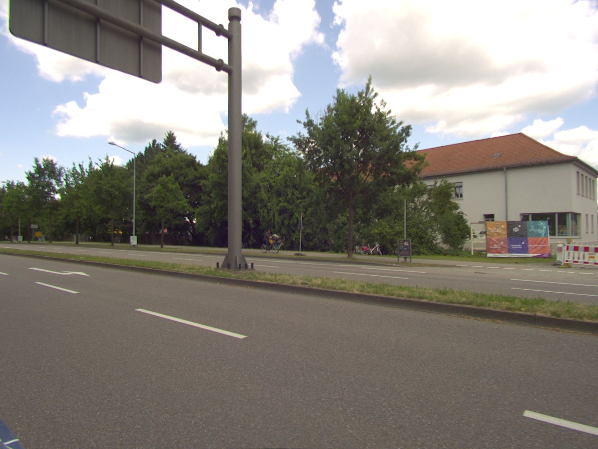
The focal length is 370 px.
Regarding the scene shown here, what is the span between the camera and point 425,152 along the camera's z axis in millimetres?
20542

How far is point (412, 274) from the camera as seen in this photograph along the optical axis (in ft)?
46.0

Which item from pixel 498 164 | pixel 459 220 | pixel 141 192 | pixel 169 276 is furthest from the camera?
pixel 141 192

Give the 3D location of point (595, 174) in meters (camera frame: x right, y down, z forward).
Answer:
(32.09, -5.26, 42.58)

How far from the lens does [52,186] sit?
5122cm

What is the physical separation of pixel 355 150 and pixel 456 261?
28.6 ft

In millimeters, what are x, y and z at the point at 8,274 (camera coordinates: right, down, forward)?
(-10289, 1704, 12597)

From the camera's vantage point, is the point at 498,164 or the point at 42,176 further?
the point at 42,176

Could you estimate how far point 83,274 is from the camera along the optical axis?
1219 cm

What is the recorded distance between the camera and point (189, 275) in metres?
10.7

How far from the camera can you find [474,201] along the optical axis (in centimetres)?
3966

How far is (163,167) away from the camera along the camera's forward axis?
45.0m

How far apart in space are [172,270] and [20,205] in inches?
2050

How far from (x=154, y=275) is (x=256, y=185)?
1524 centimetres

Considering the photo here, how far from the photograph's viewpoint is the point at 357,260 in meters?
20.1

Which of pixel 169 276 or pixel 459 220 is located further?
pixel 459 220

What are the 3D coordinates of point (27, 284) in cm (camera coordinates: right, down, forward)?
(-754, 161, 993)

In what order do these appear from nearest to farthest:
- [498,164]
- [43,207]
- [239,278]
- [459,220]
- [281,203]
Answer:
[239,278], [459,220], [281,203], [498,164], [43,207]

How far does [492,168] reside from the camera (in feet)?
125

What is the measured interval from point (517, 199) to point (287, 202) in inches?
869

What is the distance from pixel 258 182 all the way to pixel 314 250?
10.4m

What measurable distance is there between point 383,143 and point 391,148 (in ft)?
1.66

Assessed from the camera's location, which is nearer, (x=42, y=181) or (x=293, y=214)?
(x=293, y=214)
